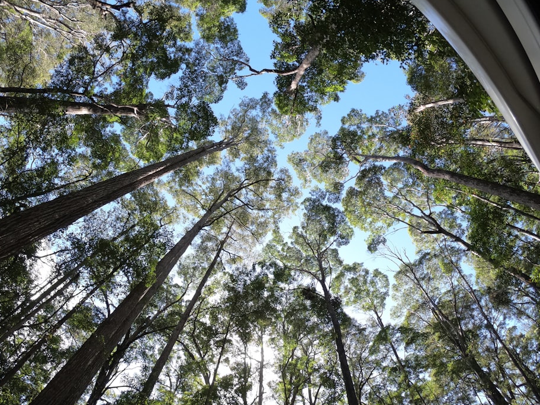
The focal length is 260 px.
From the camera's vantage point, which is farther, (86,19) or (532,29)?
(86,19)

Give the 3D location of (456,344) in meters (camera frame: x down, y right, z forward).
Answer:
(6.56, 8.58, 12.41)

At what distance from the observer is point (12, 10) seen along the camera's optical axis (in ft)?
32.5

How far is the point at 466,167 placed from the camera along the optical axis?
326 inches

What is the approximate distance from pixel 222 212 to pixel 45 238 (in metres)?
8.82

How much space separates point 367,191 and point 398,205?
1867 mm

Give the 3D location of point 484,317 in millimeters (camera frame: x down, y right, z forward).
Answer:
(6631, 12287, 15503)

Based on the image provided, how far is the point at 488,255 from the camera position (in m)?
8.57

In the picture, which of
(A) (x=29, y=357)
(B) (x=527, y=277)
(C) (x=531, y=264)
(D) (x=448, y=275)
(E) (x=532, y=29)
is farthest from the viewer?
(D) (x=448, y=275)

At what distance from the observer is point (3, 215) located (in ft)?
21.9

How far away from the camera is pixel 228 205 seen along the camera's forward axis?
15000 mm

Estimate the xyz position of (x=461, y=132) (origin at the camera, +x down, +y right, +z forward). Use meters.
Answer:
(-2.23, 6.11, 8.63)

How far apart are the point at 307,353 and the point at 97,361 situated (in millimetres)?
10487

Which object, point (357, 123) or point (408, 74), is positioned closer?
point (408, 74)

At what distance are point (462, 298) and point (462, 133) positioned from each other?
43.4 ft

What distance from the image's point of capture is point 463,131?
30.2 ft

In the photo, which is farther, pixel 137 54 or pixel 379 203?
pixel 379 203

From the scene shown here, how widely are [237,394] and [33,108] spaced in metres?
10.0

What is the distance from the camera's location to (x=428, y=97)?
9.67 metres

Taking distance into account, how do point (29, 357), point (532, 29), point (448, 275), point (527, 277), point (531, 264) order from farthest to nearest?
point (448, 275), point (531, 264), point (527, 277), point (29, 357), point (532, 29)

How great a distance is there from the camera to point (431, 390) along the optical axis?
1601cm

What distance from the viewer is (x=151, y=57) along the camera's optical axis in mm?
8314

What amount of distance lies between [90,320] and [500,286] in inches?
727
